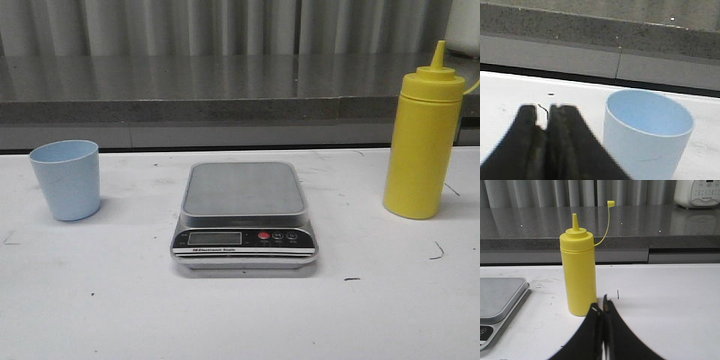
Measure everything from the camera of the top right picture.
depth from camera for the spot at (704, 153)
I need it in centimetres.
50.6cm.
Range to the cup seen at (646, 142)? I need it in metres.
0.366m.
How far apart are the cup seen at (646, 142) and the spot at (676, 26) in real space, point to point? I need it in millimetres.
257mm.
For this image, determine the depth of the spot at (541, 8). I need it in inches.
21.8in.
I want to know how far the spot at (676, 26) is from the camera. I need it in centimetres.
58.2cm.
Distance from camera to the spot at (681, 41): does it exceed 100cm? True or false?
False.
